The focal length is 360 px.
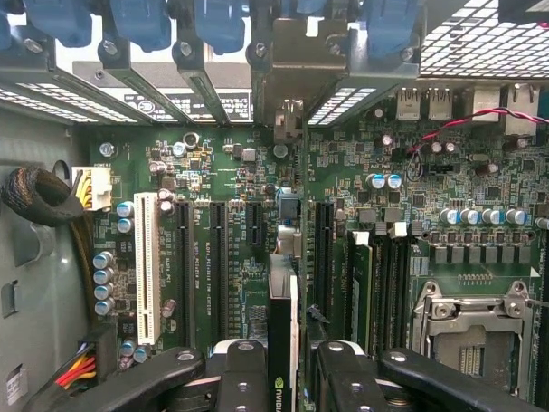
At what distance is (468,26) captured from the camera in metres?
0.115

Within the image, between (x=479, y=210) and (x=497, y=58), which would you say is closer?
(x=497, y=58)

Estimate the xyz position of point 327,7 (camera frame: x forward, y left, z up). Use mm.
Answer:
(92, -14, 51)

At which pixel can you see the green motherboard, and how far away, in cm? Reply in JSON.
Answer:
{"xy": [251, 214], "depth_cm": 20.7}

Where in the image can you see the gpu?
(282, 349)

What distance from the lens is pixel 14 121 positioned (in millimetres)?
149

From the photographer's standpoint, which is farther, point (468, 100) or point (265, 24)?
point (468, 100)

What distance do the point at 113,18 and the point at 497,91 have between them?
0.183m

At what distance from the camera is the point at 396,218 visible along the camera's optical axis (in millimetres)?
210

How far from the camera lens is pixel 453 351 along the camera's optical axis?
0.221 m

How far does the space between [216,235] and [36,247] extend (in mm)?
89

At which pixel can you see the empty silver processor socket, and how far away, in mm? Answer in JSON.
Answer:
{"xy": [472, 334], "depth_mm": 220}

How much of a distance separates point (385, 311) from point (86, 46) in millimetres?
200

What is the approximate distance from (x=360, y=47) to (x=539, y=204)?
0.615 ft

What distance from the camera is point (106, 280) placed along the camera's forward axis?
0.202 meters

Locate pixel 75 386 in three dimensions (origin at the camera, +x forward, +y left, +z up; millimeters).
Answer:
(176, 101, -91)

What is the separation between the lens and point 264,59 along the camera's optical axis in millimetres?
98

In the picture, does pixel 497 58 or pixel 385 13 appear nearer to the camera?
pixel 385 13

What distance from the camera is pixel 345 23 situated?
94 mm

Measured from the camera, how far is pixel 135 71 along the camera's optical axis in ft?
0.334
